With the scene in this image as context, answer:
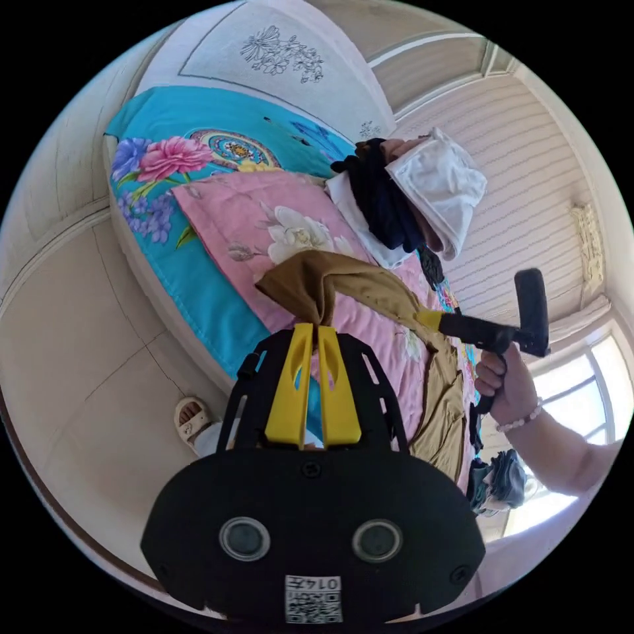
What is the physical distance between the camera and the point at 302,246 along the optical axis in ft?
0.839

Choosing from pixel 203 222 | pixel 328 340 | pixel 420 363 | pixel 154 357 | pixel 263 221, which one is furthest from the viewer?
pixel 154 357

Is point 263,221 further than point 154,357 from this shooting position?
No

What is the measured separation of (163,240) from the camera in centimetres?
17.4

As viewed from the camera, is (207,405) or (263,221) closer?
(263,221)

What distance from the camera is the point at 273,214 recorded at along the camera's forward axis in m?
0.243

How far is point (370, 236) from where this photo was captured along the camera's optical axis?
1.252ft

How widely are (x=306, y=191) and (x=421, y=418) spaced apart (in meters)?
0.517

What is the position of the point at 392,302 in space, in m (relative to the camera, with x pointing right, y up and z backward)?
(0.162, 0.048, -0.388)

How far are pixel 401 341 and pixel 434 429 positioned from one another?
23.6cm

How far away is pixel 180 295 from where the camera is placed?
197mm

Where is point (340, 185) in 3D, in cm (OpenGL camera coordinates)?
(4.6, 29.2, -33.0)

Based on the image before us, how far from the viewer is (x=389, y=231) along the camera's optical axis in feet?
1.141

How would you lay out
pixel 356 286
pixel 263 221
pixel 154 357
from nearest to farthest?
pixel 263 221, pixel 356 286, pixel 154 357

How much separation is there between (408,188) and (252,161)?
30.0cm

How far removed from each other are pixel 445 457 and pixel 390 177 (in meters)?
0.714

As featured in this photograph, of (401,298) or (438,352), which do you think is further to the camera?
(438,352)

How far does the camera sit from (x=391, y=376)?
12.08 inches

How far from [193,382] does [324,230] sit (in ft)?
2.282

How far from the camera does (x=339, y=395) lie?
75mm

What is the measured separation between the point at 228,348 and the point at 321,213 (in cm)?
28.0

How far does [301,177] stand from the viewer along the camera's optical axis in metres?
0.321

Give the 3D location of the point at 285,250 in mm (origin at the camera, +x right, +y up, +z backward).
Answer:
(-45, 99, -238)
